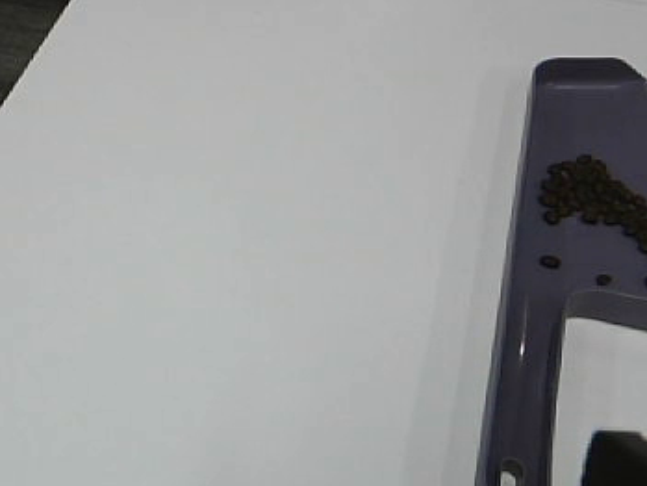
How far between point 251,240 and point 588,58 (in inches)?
11.68

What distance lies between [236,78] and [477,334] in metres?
0.247

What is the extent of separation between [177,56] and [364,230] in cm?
20.0

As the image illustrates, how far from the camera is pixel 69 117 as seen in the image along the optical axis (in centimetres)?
56.7

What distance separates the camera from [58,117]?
0.566m

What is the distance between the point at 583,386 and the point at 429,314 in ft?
0.265

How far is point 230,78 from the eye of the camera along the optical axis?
0.610 m

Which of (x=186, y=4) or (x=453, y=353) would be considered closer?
(x=453, y=353)

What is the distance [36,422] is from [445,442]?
19.0cm

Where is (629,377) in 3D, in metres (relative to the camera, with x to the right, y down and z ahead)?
(0.148, 0.066, 0.467)

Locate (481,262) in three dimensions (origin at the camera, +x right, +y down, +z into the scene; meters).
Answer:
(0.086, 0.011, 0.513)

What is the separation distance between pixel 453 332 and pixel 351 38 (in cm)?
26.6

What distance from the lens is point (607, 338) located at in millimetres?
483

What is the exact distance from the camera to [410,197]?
0.544 metres

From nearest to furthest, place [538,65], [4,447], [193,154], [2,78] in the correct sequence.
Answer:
[4,447] → [193,154] → [538,65] → [2,78]

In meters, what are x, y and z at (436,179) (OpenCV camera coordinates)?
(0.067, -0.038, 0.558)

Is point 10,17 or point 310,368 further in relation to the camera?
point 10,17

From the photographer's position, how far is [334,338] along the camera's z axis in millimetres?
465

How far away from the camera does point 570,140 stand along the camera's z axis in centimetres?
59.1

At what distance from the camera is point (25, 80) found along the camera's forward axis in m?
0.589

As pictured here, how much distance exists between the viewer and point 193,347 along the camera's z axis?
0.452m

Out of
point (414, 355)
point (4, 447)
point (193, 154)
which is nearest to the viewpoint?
point (4, 447)

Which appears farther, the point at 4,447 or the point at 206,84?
the point at 206,84
